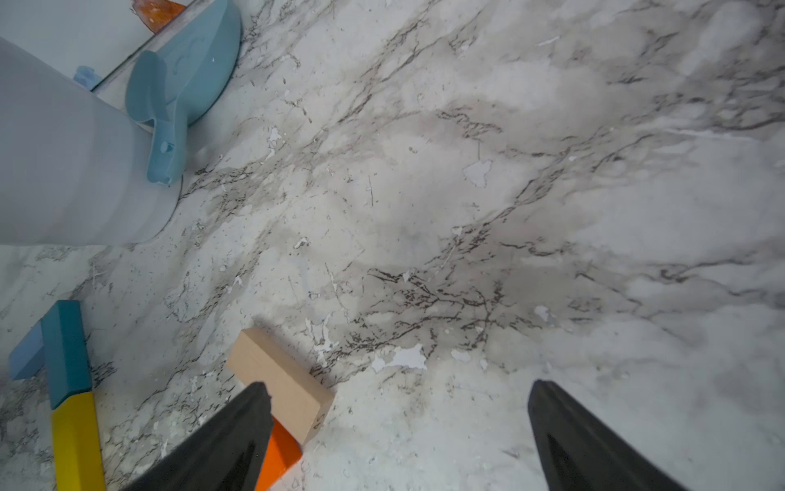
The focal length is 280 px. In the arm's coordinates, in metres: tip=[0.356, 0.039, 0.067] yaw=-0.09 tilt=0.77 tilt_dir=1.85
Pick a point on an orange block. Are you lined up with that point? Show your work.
Orange block: pixel (284, 452)
Where the gripper would land if lowered vertically: (432, 369)
Offset right in the image: about -0.086 m
Offset up in the image: about -0.046 m
Image right, in the arm's axes = (cos(yaw), sin(yaw)) = (cos(-0.09), sin(-0.09)) = (0.996, -0.090)
Image up, in the arm's axes = (-sin(yaw), cos(yaw)) = (0.090, 0.996)
Move = offset right * image right + offset up * image up = -0.086 * (0.996, -0.090) + (-0.046) * (0.090, 0.996) = (-0.090, -0.038) m
New position = tip + move = (0.356, 0.039) + (-0.090, -0.038) = (0.266, 0.001) m
Distance to move = sqrt((-0.090)^2 + (-0.038)^2) = 0.098 m
Lined up (within 0.02 m)? 0.098 >= 0.02, so no
